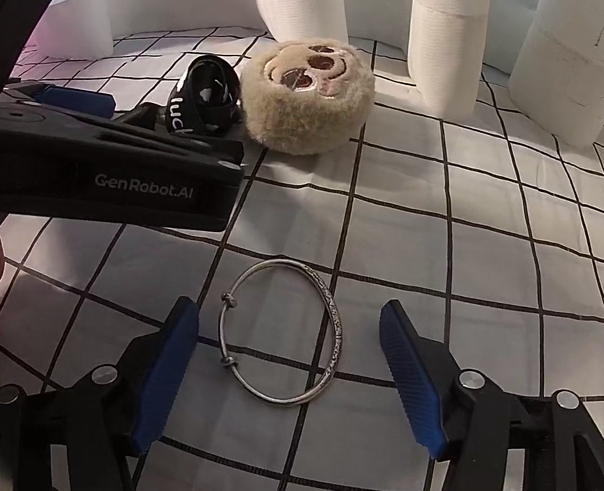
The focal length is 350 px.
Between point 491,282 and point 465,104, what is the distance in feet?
0.37

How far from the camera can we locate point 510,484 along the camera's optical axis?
0.291ft

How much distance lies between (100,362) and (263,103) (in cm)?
12.4

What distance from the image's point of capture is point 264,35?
25.1 centimetres

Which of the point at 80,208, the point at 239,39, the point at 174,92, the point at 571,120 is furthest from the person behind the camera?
the point at 239,39

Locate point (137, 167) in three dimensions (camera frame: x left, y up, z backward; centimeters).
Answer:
(4.0, 1.9, -7.8)

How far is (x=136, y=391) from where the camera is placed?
2.79 inches

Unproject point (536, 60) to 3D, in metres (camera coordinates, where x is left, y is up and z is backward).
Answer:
(-0.162, 0.123, -0.175)

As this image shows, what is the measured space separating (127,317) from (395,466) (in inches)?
4.31

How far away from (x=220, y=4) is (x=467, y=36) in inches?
8.35

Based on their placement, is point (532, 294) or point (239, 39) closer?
point (532, 294)

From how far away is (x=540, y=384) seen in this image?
4.32 inches

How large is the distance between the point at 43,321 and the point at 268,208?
4.37 inches

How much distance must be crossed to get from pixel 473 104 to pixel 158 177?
0.19m

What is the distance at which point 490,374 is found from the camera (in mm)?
113

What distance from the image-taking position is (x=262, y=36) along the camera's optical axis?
249 millimetres

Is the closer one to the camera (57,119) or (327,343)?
(57,119)

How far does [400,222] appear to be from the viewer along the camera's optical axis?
15.1cm

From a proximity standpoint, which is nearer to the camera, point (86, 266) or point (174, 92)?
point (86, 266)

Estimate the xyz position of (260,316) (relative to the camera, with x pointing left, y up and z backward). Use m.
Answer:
(0.015, -0.026, -0.124)

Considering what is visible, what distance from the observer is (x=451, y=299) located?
131 millimetres

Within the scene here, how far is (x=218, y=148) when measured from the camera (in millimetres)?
138

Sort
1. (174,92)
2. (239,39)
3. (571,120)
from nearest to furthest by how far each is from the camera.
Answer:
(174,92), (571,120), (239,39)
